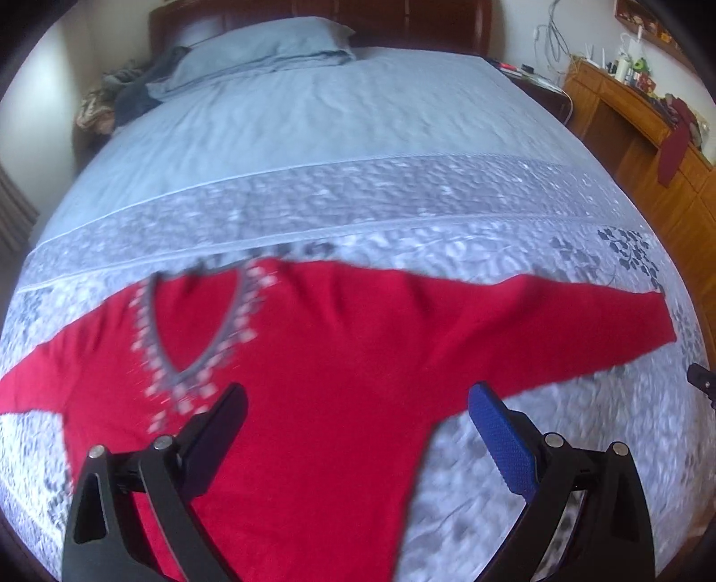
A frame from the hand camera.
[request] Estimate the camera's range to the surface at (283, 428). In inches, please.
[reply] 8.7 inches.
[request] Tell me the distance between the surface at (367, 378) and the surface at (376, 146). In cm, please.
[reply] 39.2 centimetres.
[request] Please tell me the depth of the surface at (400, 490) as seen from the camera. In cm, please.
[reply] 18.9 centimetres.
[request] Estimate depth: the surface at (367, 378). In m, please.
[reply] 0.239 metres.
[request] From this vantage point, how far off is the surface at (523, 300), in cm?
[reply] 24.4 centimetres.
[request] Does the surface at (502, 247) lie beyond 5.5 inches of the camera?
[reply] Yes.
